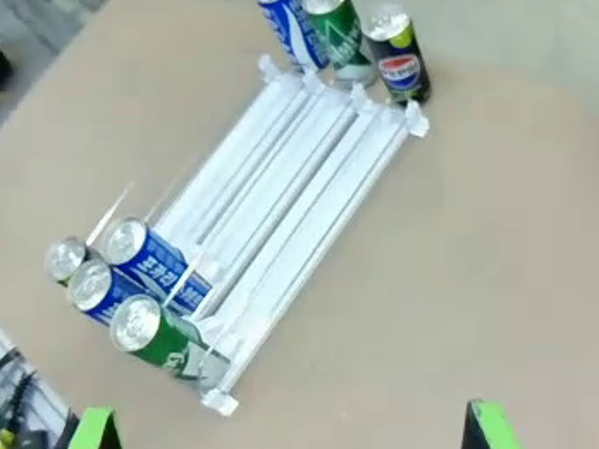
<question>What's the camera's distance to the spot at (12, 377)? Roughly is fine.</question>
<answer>It's 93 cm away.</answer>
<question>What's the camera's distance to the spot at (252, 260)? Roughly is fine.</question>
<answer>It's 67 cm away.</answer>
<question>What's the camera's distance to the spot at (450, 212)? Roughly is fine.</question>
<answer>It's 62 cm away.</answer>
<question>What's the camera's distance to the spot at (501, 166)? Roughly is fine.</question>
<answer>It's 62 cm away.</answer>
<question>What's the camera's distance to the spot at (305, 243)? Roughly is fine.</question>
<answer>It's 66 cm away.</answer>
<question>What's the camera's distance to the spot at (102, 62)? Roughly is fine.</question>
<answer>It's 99 cm away.</answer>
